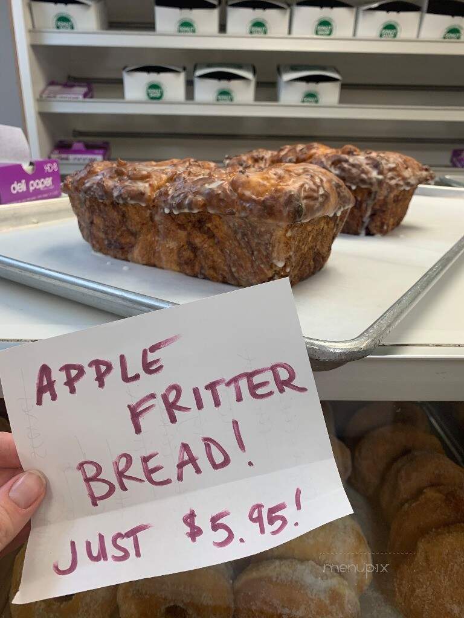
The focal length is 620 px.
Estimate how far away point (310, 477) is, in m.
0.72
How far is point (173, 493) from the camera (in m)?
0.72
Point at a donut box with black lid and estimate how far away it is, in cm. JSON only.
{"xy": [225, 83], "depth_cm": 211.0}
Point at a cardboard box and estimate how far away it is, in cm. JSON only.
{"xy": [308, 84], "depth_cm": 211.7}
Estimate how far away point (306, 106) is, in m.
2.13
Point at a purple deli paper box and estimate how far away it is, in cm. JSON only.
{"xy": [80, 151], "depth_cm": 219.1}
